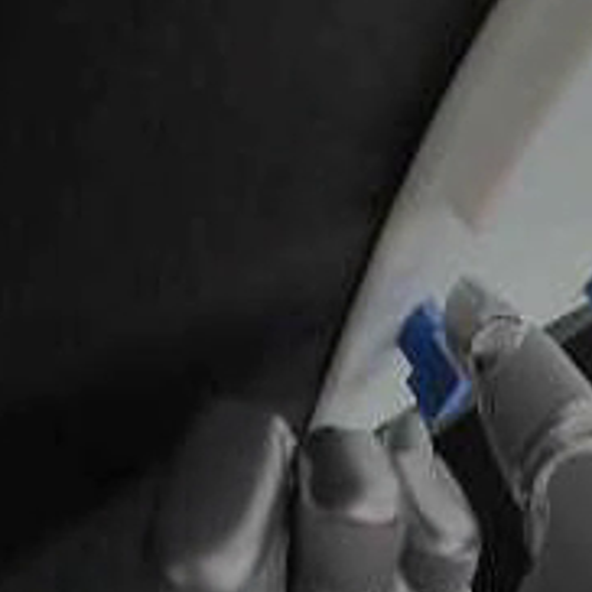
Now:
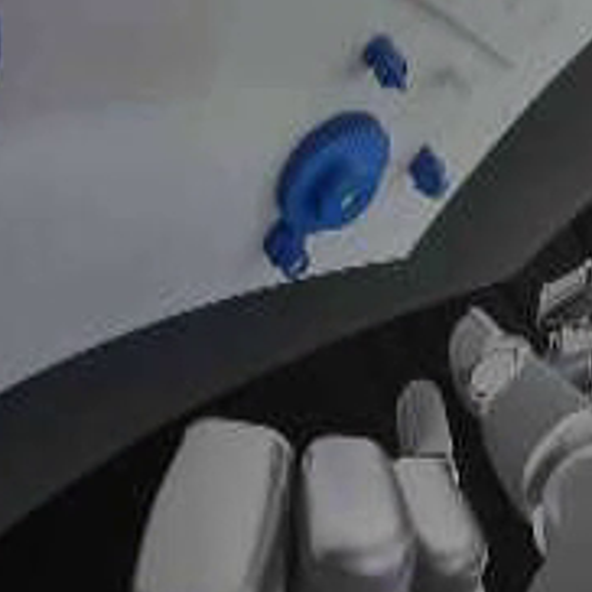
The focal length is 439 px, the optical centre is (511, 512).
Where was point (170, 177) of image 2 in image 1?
[591, 248]
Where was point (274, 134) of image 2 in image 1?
out of view
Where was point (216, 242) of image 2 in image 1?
[575, 286]
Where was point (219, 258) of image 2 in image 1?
[568, 296]
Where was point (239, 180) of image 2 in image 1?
out of view
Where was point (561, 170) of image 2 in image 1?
out of view
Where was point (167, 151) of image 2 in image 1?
out of view
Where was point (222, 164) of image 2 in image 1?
out of view
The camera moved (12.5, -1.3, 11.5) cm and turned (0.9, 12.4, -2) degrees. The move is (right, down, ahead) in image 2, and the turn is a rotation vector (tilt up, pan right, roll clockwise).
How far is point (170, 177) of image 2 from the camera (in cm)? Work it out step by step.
In image 1: (591, 248)
Lens distortion: too large to triangulate
Estimated depth ≈ 11.5 cm
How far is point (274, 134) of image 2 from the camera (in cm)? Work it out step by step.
In image 1: out of view, so can't triangulate
Estimated depth ≈ 14.0 cm
